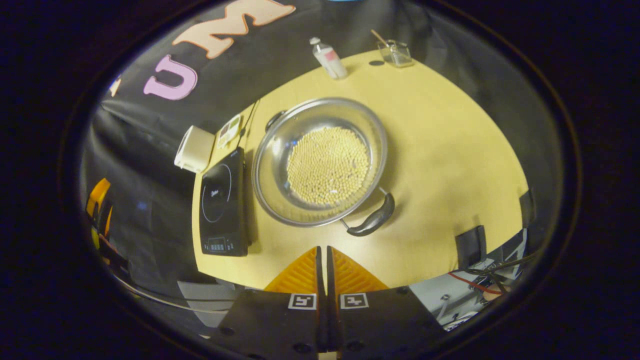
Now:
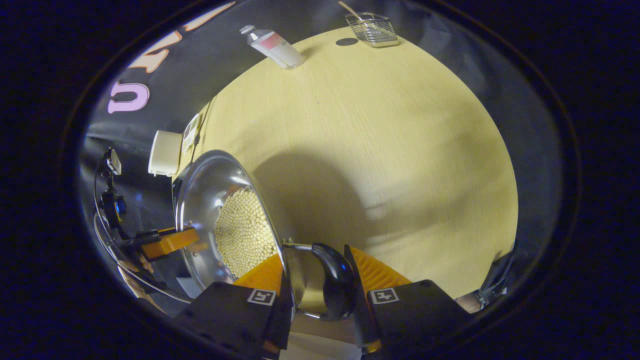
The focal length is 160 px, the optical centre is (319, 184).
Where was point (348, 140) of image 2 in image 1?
[394, 120]
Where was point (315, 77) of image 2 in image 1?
[360, 86]
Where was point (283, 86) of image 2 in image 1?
[335, 91]
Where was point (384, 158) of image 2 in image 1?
[420, 128]
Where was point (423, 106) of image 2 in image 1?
[435, 101]
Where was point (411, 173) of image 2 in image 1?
[438, 135]
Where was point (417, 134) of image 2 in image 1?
[435, 115]
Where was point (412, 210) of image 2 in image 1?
[446, 156]
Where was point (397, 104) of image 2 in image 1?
[419, 100]
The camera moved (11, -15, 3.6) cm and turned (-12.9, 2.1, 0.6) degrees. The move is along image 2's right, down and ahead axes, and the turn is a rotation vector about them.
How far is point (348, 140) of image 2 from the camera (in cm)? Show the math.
Match in image 1: (394, 120)
Lens distortion: too large to triangulate
Depth by eye ≈ 22.4 cm
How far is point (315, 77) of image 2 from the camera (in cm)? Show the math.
Match in image 1: (360, 86)
Lens distortion: too large to triangulate
Depth by eye ≈ 25.6 cm
